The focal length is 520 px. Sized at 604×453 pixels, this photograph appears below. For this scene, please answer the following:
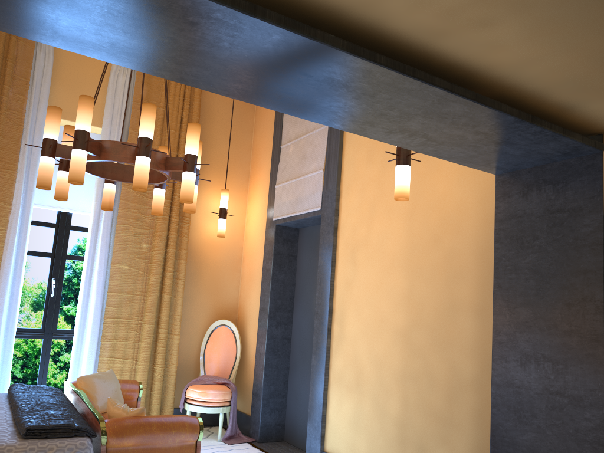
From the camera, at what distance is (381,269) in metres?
3.91

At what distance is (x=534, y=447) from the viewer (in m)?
2.45

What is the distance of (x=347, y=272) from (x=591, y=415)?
2256 mm

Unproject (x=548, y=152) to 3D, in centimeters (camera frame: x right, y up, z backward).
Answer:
(114, 39, -242)

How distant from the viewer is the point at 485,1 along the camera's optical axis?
4.82 feet

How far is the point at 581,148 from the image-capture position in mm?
2343

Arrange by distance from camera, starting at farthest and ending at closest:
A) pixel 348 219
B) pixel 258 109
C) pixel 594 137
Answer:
1. pixel 258 109
2. pixel 348 219
3. pixel 594 137

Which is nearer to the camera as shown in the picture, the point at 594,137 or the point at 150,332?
the point at 594,137

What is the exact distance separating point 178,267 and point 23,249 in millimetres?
1443

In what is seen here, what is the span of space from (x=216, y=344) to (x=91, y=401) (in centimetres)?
212

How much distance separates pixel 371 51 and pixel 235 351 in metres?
4.40

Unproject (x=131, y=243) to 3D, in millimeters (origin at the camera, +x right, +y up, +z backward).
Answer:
(-1710, -64, -5255)

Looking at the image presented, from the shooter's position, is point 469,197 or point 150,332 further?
point 150,332

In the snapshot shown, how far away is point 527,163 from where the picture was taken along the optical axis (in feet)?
8.57

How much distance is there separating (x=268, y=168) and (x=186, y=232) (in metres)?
1.14

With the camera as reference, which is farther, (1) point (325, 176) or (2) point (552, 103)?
(1) point (325, 176)

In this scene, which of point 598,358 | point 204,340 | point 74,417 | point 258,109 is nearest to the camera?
point 598,358

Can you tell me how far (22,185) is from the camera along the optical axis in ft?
15.7

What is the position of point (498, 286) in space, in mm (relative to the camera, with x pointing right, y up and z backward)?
(1029, -259, -2743)

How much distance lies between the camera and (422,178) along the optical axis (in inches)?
144

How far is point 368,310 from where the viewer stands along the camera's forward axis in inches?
156

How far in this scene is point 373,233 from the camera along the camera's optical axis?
405cm

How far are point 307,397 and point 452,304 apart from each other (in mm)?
2210
